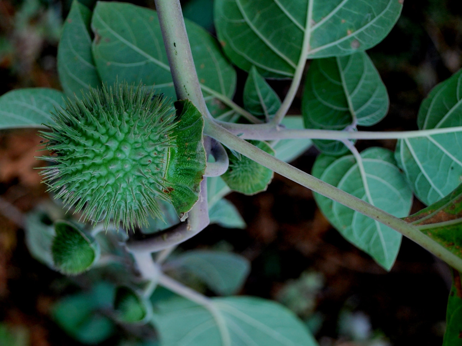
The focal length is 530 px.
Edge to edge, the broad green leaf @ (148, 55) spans 1.2 inches.
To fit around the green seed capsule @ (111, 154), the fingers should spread 1.7 inches.
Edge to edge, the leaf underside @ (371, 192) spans 1.5 inches.
